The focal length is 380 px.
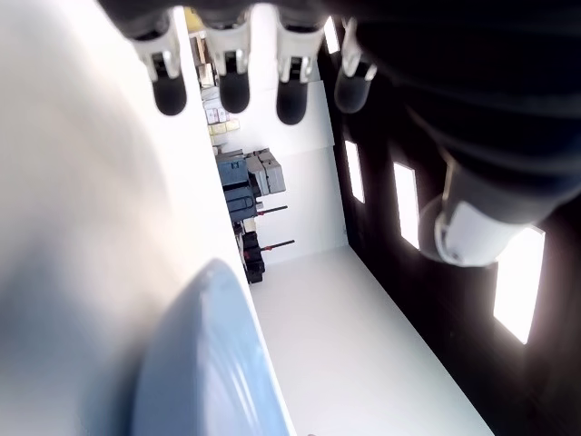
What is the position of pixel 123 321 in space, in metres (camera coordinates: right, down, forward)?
(-0.040, 0.024, 0.082)

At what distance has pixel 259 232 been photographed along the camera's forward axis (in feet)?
14.581

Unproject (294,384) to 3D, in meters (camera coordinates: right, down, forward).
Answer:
(0.047, 1.277, 2.741)

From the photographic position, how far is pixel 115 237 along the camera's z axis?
0.094 m

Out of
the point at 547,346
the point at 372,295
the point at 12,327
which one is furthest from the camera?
the point at 372,295

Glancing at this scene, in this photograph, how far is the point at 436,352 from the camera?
9.641 feet

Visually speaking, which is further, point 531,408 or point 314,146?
point 314,146

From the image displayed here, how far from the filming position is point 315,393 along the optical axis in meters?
2.647

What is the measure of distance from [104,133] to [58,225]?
46 millimetres

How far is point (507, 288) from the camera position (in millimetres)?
2089

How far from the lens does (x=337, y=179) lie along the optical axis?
4.354m

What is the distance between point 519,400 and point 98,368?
2829 mm

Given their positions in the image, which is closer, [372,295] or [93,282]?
[93,282]

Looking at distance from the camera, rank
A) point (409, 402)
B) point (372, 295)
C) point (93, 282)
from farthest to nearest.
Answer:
point (372, 295), point (409, 402), point (93, 282)

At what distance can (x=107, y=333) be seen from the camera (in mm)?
72

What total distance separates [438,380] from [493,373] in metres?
0.490

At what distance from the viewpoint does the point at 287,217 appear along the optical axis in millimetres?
4434

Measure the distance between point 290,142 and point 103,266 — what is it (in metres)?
4.236

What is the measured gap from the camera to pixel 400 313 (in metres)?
3.405

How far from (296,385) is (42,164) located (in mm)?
2977

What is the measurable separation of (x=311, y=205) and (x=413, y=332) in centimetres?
193.0

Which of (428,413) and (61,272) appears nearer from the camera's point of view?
(61,272)

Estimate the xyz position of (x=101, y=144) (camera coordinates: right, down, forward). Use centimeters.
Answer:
(-5.3, -2.1, 9.6)
